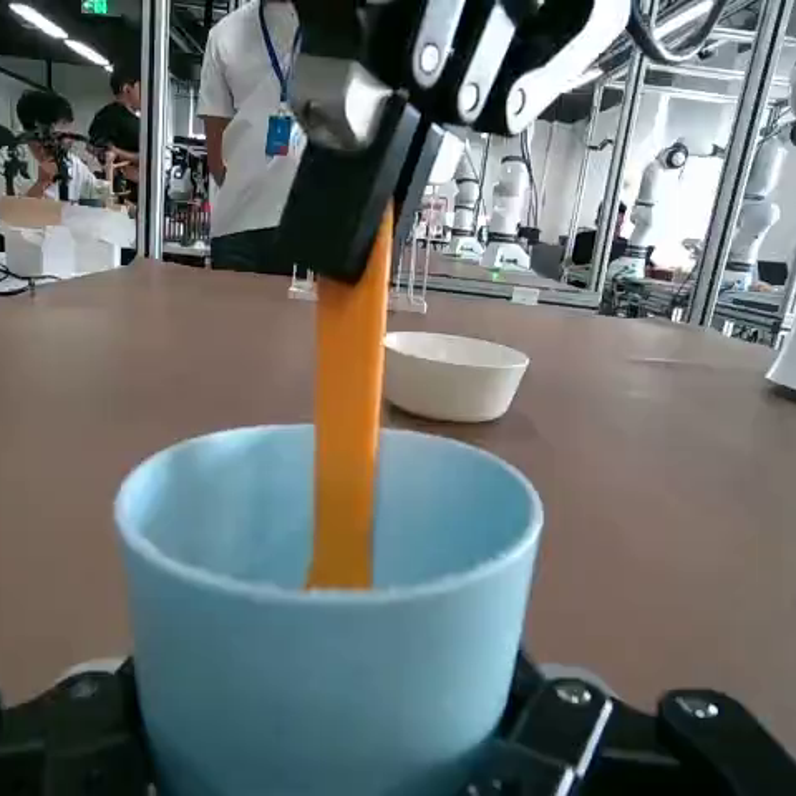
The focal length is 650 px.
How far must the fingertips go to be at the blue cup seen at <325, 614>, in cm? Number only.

9

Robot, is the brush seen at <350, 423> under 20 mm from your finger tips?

no

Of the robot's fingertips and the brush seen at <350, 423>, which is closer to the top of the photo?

the brush seen at <350, 423>

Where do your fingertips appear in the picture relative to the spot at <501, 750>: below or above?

above

